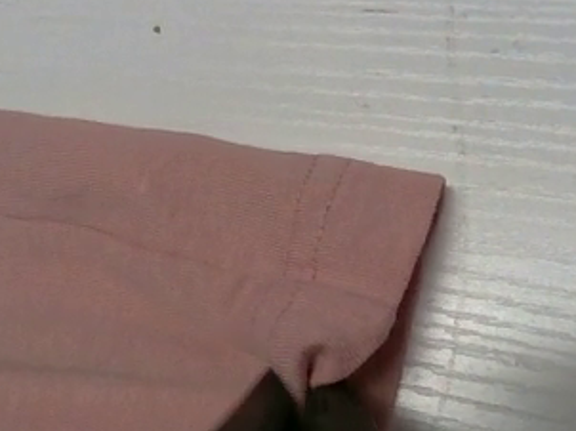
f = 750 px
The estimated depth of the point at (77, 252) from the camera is 17.2 cm.
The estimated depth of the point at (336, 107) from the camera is 16.5 cm.
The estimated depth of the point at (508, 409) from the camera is 13.7 cm.
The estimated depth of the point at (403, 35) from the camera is 16.4 cm.
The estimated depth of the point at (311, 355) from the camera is 14.9 cm.
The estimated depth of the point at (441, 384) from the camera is 14.2 cm.
